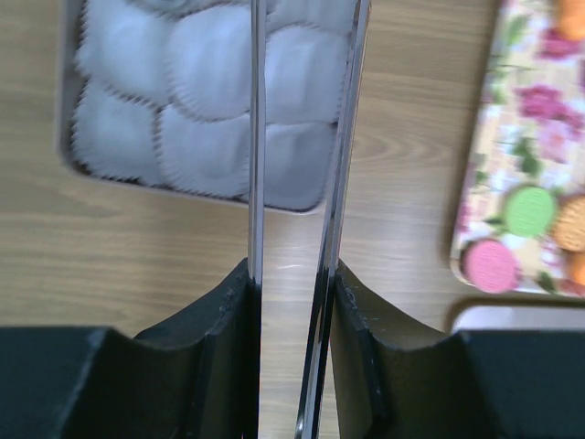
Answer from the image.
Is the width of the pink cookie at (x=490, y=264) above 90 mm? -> no
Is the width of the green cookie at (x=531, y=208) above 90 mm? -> no
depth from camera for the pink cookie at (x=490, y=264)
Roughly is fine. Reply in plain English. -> The depth of the pink cookie at (x=490, y=264) is 30 cm.
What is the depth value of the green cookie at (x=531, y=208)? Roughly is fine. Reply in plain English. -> From the lens, the green cookie at (x=531, y=208) is about 30 cm away.
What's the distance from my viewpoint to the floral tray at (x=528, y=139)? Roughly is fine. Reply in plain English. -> The camera sees the floral tray at (x=528, y=139) at a depth of 30 cm.
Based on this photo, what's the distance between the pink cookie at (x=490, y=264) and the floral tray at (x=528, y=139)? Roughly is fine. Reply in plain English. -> As the crow flies, the pink cookie at (x=490, y=264) to the floral tray at (x=528, y=139) is 11 cm.
